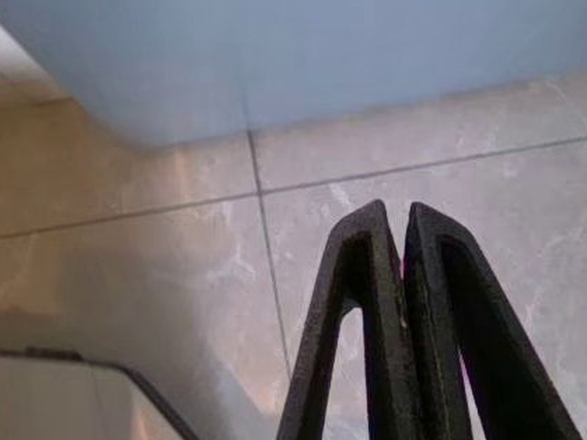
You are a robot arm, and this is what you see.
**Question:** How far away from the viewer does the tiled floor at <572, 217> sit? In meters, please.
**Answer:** roughly 1.044 meters

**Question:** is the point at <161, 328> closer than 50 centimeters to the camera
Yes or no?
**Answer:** no

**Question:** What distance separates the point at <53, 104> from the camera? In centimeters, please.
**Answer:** roughly 110.3 centimeters

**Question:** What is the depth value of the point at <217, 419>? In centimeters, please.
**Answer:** roughly 103.6 centimeters

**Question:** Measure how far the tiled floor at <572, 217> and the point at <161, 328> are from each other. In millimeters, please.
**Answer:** roughly 492 millimeters

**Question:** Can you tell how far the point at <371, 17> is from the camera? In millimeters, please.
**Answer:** roughly 765 millimeters

